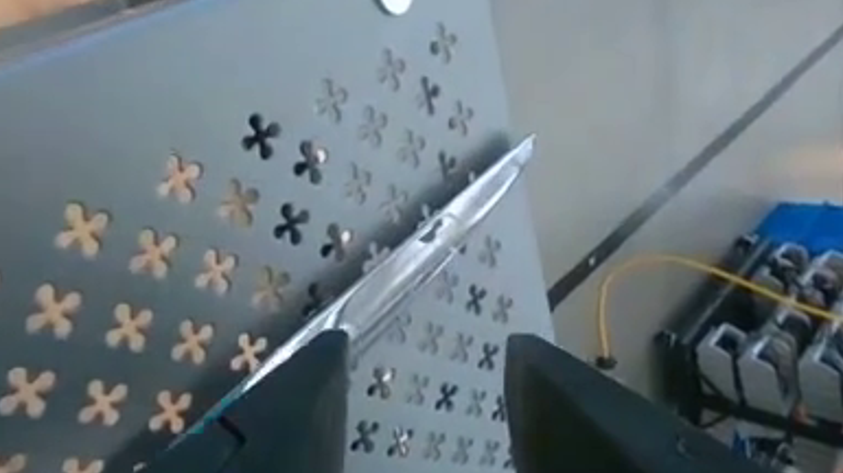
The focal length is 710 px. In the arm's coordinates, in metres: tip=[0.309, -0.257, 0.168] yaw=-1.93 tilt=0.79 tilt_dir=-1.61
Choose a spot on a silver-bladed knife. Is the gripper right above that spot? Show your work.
Silver-bladed knife: pixel (432, 244)
Spot straight below the gripper: (335, 326)
Error right in the picture ≈ 0.026 m
Error up in the picture ≈ 0.012 m
Picture right, in the arm's axes = (cos(yaw), sin(yaw)) = (cos(-1.93), sin(-1.93)) = (-0.352, -0.936)
Picture up, in the arm's axes = (-sin(yaw), cos(yaw)) = (0.936, -0.352)
Move = error right · picture right + error up · picture up = 0.026 · (-0.352, -0.936) + 0.012 · (0.936, -0.352) = (0.002, -0.029) m
New position = tip + move = (0.309, -0.257) + (0.002, -0.029) = (0.311, -0.286) m
Distance to move = √(0.002² + (-0.029)²) = 0.029 m
Lined up (within 0.02 m)? 0.029 ≥ 0.02, so no
